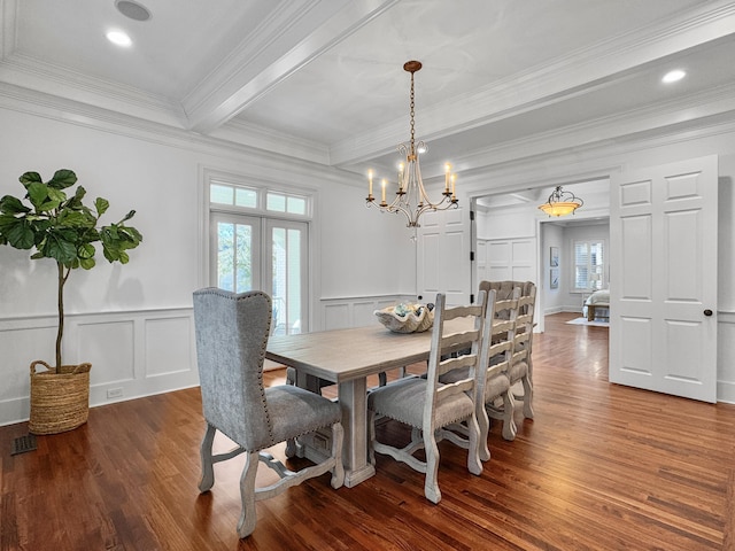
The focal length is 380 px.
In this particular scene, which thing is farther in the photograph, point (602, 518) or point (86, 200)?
point (86, 200)

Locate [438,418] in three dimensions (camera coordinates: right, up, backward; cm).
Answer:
(37, -76, -203)

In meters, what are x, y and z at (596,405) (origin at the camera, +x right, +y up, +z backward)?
(2.03, -1.15, -3.40)

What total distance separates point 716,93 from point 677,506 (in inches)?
134

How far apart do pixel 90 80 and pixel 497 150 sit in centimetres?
427

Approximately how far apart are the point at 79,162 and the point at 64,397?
1977mm

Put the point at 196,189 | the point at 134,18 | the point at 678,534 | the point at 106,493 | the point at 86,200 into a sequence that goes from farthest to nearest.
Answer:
1. the point at 196,189
2. the point at 86,200
3. the point at 134,18
4. the point at 106,493
5. the point at 678,534

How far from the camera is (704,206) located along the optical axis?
349cm

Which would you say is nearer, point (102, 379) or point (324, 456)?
point (324, 456)

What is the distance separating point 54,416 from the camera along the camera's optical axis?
2.84 metres

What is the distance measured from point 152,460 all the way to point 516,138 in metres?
4.67

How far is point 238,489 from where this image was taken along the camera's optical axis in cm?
210

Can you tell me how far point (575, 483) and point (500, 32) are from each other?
112 inches

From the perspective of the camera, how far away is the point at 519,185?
16.2ft

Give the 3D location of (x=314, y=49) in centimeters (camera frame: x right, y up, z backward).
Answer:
(-34, 144, -246)

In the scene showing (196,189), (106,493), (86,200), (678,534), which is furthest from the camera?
(196,189)

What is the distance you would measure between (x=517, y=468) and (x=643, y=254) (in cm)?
283

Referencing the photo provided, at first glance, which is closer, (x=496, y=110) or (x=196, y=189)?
(x=496, y=110)

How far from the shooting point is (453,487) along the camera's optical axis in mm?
2109

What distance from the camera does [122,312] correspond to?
3551 millimetres

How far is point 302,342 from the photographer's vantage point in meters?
2.63

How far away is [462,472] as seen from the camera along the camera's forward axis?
227 cm

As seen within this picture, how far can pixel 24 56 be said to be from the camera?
2.91 meters
